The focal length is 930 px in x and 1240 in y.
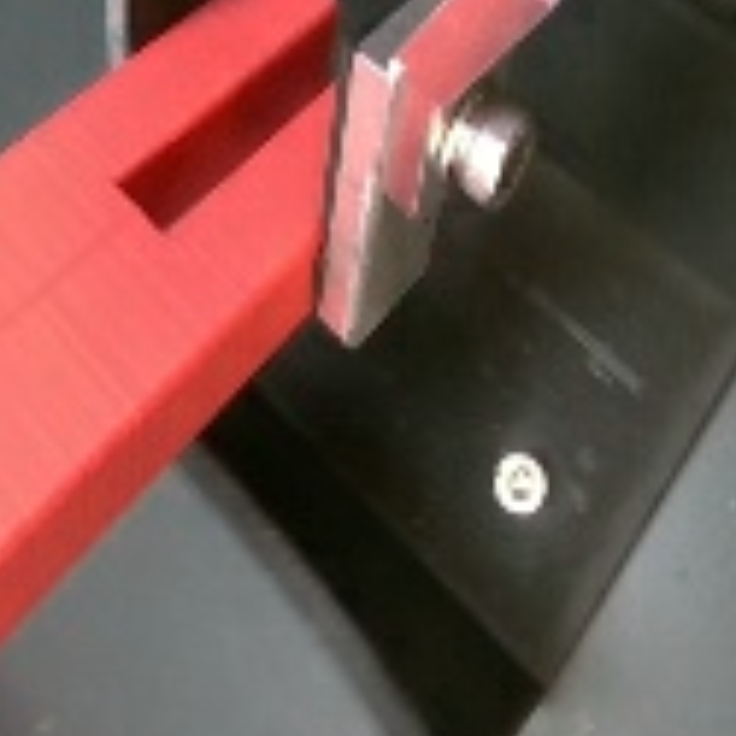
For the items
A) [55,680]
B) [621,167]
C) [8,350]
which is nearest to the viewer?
[8,350]

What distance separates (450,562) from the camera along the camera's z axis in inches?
8.36

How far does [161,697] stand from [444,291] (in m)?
0.112

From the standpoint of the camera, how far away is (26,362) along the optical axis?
0.373ft

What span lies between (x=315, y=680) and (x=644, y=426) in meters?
0.090

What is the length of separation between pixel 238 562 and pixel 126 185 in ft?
0.394

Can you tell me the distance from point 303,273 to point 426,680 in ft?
0.208

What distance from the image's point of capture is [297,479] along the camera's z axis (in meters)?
0.199

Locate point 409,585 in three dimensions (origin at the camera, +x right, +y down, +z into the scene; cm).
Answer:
(0.8, 3.4, 19.7)

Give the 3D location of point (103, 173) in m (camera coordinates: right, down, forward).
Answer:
(-0.039, -0.022, 0.132)

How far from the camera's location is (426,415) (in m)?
0.215

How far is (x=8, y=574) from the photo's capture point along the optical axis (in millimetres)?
104

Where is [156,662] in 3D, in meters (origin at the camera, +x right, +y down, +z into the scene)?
(-0.058, 0.060, 0.246)

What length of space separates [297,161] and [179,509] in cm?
12.3

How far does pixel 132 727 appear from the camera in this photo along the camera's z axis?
0.249m

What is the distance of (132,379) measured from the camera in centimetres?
11.6

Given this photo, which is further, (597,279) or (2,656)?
(2,656)

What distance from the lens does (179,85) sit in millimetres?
145

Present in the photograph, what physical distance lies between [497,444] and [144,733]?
115 mm

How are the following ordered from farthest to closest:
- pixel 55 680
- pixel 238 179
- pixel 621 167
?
pixel 55 680
pixel 621 167
pixel 238 179

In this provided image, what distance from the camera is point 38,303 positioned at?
11.8cm

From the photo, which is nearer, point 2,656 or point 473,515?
point 473,515

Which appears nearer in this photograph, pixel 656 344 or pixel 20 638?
pixel 656 344
